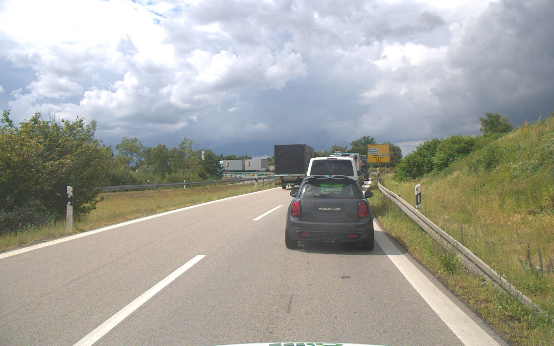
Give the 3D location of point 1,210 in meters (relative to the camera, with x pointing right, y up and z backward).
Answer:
(-10.64, -1.46, -17.67)

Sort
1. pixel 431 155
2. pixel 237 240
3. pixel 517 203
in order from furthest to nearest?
pixel 431 155 > pixel 517 203 > pixel 237 240

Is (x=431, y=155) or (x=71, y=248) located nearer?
(x=71, y=248)

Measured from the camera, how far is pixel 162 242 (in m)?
9.99

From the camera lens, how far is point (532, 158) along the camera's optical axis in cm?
2185

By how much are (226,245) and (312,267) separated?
260cm

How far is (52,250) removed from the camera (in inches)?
355

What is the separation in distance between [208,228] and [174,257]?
4106 millimetres

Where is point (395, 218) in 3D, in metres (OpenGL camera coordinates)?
(3.33, -1.36, -13.60)

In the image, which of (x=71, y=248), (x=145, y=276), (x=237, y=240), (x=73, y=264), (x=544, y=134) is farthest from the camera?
(x=544, y=134)

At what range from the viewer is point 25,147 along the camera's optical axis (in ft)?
57.7

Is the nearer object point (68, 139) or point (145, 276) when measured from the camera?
point (145, 276)

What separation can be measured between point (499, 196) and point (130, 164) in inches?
2630

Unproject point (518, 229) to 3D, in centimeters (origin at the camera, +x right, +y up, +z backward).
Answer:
(565, -134, -1109)

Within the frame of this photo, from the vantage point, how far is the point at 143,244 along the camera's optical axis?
382 inches

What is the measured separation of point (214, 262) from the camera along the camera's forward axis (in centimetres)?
779

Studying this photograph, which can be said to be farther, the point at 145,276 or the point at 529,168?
the point at 529,168

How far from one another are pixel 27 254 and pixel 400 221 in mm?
9397

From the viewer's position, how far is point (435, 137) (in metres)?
59.9

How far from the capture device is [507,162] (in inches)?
978

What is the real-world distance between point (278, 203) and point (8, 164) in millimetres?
11004

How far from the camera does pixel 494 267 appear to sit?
6883mm

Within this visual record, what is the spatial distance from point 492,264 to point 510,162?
1961cm
